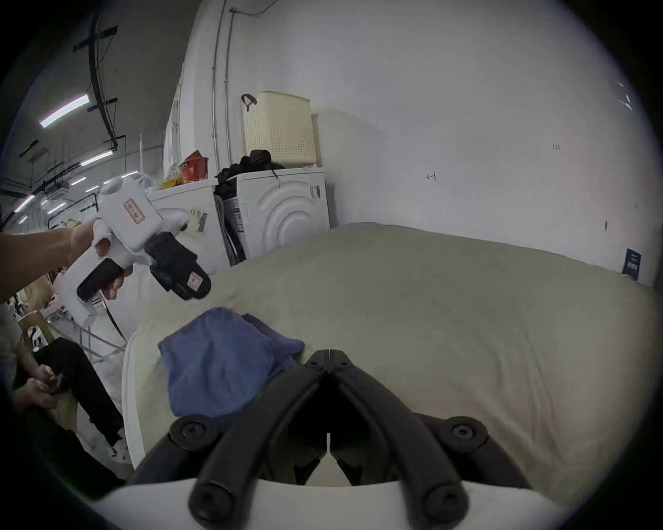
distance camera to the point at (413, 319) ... 30.9 centimetres
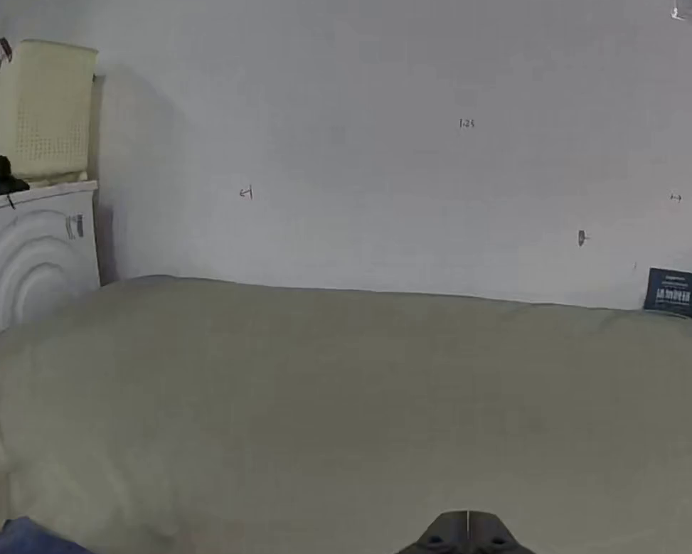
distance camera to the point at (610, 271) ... 93.9 centimetres
